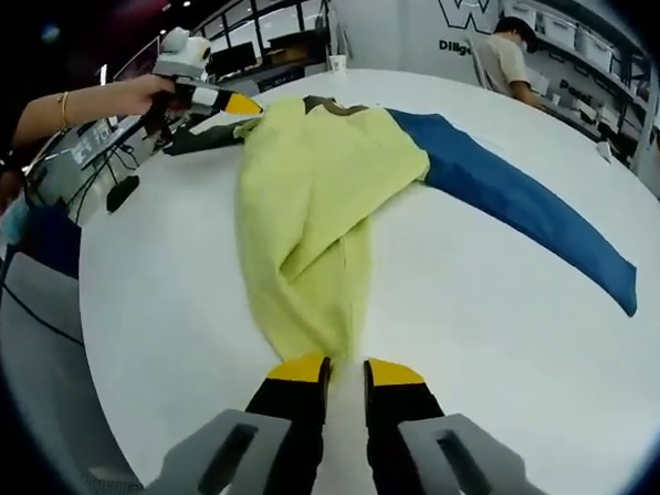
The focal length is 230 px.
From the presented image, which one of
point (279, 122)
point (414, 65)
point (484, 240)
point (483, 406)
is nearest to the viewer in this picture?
point (483, 406)

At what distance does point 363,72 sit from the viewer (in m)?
0.70

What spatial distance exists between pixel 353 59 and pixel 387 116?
2.47m

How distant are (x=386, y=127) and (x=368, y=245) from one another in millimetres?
182

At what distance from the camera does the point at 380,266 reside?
0.17 meters

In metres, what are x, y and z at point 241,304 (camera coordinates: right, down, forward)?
(-0.068, 0.043, 0.166)

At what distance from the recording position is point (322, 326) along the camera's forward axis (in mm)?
130

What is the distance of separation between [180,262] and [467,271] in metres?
0.26

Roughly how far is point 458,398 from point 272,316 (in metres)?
0.12

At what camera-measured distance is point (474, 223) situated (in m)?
0.17

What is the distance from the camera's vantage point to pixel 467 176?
0.639ft

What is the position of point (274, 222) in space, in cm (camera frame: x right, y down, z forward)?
(-4.1, -1.9, 17.1)

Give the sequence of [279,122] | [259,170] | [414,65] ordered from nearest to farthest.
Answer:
[259,170] → [279,122] → [414,65]

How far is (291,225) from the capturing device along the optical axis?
0.559 feet

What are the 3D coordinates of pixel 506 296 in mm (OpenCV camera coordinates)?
(125, 35, 128)

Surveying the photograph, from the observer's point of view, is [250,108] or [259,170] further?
[250,108]

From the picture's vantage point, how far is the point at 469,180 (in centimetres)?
19.3

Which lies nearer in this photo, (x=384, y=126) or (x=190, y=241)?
(x=190, y=241)

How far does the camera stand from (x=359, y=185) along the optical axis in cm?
20.4

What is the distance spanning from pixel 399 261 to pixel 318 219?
0.230 feet

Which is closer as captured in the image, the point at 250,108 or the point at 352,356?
the point at 352,356

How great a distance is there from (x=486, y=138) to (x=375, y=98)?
265 millimetres

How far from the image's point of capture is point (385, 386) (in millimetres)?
80
